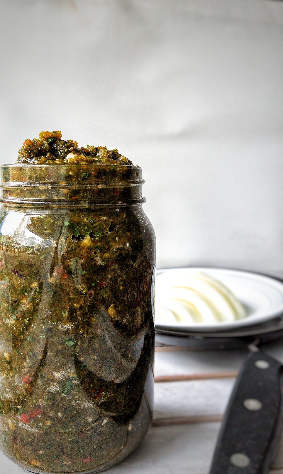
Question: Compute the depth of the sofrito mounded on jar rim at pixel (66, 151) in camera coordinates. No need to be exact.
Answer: 15 in.

